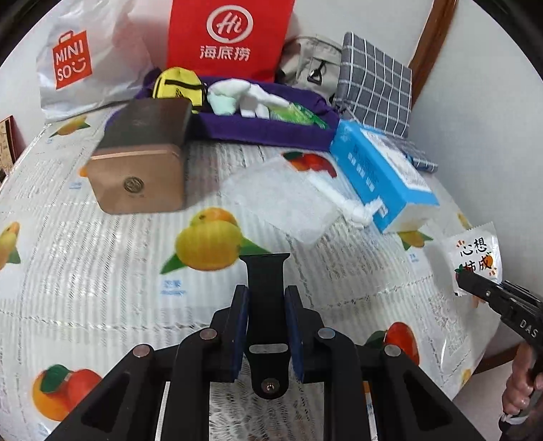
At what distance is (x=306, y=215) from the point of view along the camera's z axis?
0.702 ft

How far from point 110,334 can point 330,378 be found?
0.135m

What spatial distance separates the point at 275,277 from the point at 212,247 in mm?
68

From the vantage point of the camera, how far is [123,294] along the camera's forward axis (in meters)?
0.121

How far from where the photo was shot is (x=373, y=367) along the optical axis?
0.189 ft

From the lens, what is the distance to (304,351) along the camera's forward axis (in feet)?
0.215

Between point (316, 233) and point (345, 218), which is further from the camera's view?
point (345, 218)

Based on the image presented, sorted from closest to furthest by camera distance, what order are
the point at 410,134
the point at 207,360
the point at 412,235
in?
the point at 207,360, the point at 412,235, the point at 410,134

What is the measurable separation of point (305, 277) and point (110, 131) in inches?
8.14

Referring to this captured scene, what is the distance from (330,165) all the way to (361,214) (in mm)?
103

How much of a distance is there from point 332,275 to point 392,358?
121 mm

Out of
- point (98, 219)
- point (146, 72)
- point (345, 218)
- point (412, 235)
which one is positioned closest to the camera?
point (98, 219)

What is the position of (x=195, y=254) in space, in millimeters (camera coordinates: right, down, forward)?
(-57, 25, 158)

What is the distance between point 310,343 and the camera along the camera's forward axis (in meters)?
0.069

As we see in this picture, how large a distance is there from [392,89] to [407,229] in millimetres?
409

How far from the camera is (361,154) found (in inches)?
9.66

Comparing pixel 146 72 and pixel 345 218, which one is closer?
pixel 345 218

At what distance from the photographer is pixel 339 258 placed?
0.189m

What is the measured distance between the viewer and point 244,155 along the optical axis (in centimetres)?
25.4

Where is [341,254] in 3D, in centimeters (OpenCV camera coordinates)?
(6.4, 3.0, 19.3)

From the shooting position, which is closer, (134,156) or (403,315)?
(134,156)

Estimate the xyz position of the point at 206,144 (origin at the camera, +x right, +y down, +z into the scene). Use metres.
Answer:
(-0.080, -0.095, 0.252)

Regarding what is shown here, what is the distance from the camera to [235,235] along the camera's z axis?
178 millimetres
